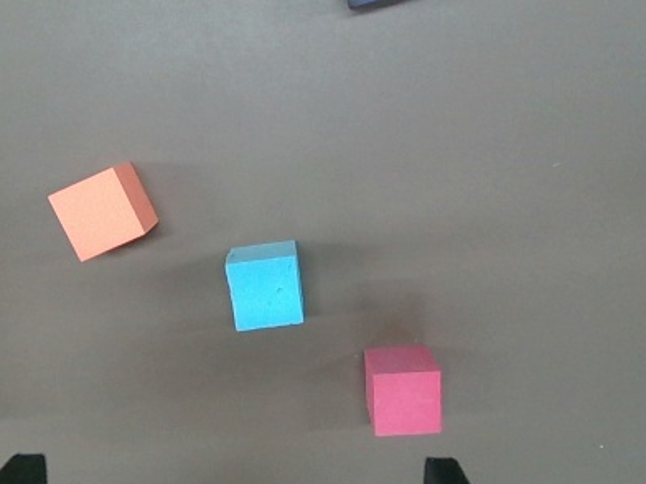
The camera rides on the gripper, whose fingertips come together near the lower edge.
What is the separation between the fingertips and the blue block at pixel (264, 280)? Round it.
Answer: The distance from the fingertips to the blue block at pixel (264, 280) is 36 centimetres.
